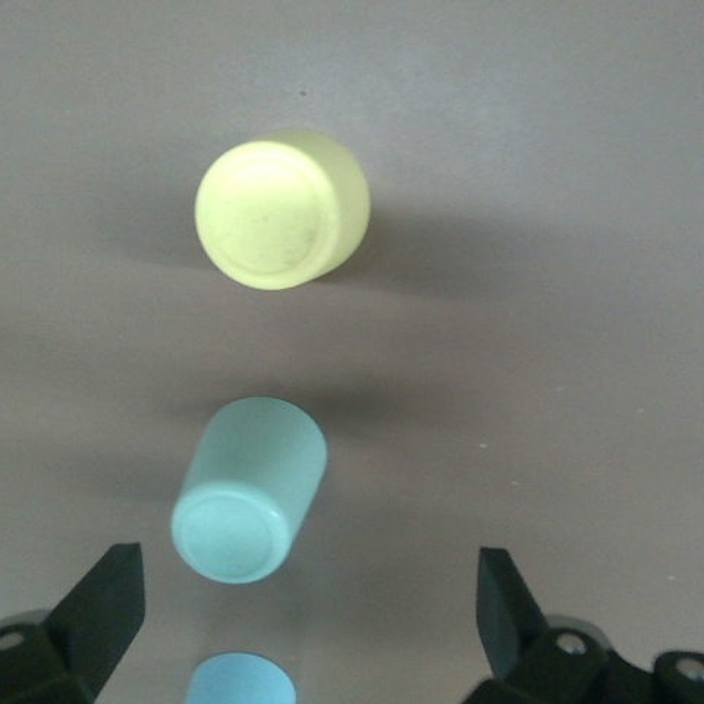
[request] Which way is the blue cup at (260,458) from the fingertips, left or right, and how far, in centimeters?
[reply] 3 cm left
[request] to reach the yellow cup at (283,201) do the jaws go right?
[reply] no
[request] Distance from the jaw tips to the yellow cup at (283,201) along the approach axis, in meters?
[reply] around 0.06 m
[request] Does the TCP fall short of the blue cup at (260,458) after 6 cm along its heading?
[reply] yes
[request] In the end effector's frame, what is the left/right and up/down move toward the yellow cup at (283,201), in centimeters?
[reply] 1 cm left, 11 cm up
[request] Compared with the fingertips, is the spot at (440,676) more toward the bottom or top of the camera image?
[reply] bottom
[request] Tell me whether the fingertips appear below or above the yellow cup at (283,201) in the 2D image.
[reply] below
